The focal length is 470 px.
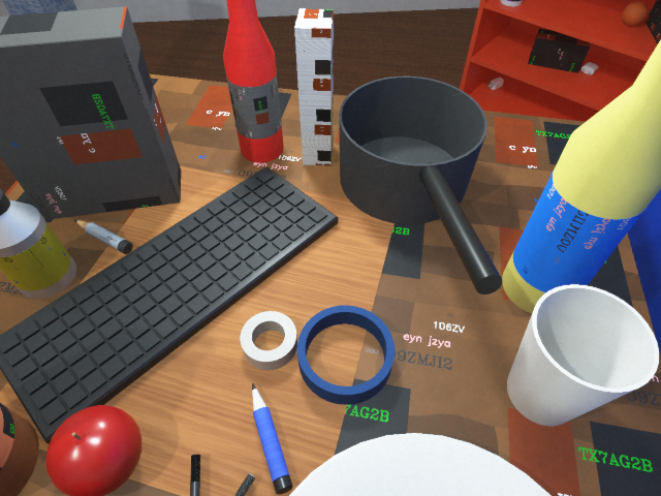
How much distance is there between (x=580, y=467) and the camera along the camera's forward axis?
0.40m

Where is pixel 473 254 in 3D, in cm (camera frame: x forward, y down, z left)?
(38.5, 0.6, -11.7)

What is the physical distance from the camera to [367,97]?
1.960ft

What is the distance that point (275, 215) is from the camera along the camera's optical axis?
1.808 ft

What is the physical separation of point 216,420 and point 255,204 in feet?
0.83

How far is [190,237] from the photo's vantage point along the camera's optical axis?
0.53 metres

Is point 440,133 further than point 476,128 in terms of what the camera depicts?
Yes

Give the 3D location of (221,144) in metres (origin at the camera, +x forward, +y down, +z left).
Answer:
(0.660, -0.146, 0.154)

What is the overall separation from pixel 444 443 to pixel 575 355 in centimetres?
14.6

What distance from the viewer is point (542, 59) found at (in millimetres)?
1605

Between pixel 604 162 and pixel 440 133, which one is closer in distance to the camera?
pixel 604 162

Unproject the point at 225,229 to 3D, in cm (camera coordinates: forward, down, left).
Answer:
(53.7, -2.1, 12.0)

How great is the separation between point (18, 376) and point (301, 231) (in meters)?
0.31

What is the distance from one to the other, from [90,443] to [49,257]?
0.21 m

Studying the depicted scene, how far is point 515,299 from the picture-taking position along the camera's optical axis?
491mm

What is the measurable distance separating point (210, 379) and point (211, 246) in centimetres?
15.0

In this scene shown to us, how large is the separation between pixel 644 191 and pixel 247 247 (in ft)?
1.22

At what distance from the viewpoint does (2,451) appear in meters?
0.36

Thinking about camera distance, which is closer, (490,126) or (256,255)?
(256,255)

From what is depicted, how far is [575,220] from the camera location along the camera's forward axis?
0.38 m

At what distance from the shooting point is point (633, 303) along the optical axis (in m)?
0.50

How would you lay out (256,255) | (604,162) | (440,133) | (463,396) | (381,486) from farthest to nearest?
(440,133) → (256,255) → (463,396) → (381,486) → (604,162)

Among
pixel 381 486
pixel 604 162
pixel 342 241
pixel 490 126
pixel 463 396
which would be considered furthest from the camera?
pixel 490 126
